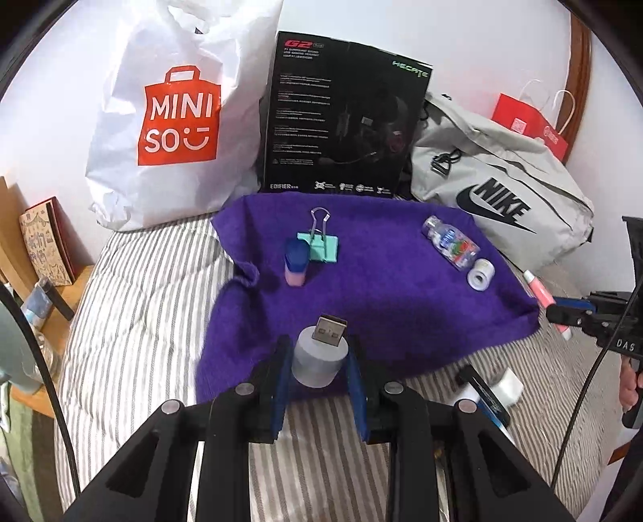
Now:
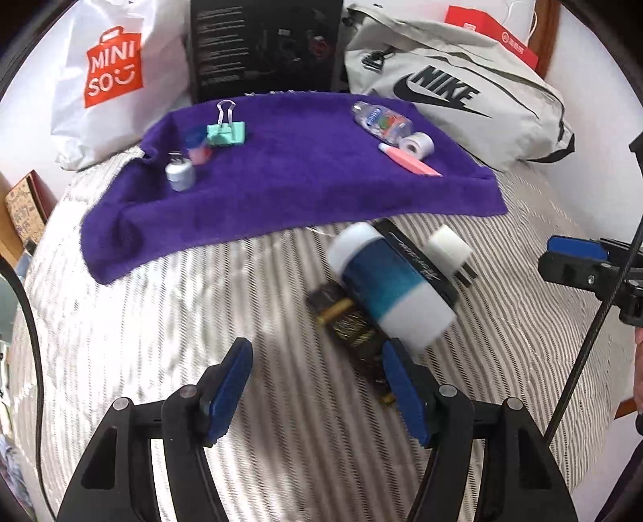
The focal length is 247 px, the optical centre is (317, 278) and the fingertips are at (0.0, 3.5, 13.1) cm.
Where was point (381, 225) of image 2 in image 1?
[466, 370]
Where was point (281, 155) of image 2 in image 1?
[377, 286]
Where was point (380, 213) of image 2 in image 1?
[461, 354]
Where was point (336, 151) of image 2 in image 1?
[421, 282]
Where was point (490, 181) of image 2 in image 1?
[534, 313]
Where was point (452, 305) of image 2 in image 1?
[507, 427]
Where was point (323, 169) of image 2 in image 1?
[415, 305]
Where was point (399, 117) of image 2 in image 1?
[471, 244]
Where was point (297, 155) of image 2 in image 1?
[391, 287]
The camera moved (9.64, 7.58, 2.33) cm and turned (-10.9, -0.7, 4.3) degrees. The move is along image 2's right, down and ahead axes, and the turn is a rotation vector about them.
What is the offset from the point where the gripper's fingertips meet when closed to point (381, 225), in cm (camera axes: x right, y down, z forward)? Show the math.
Match in image 1: (466, 370)
Lens distortion: too large to triangulate
Estimated depth ~ 16.9 cm
Right of the camera ~ 4.6 cm
Down from the camera ~ -3.8 cm
Offset = (right, down, depth) - fingertips = (4.6, -3.8, 16.9) - (0.0, 3.5, 13.1) = (4.6, -7.3, 3.8) cm
Between the fingers? no
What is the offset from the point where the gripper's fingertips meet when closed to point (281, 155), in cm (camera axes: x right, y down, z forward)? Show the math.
Match in image 1: (377, 286)
Lens distortion: large, but it mostly cancels out here
Without the rotation = (377, 286) rotated by (10.9, 0.7, -4.3) degrees = (380, 234)
Disparity in x = 380 - 281 = 99 px
Pixels from centre = 380 - 317 = 63 px
Depth = (focal length * move right - pixels from centre * move ahead) / disparity = (247 * 9.64 - 63 * 2.33) / 99 = (2381.08 - 146.79) / 99 = 2234.29 / 99 = 22.6 cm
Right of the camera ~ -3.6 cm
Down from the camera ~ -12.5 cm
Offset = (right, down, depth) - fingertips = (-3.6, -12.5, 22.6) - (0.0, 3.5, 13.1) = (-3.6, -16.0, 9.5) cm
Between the fingers? no
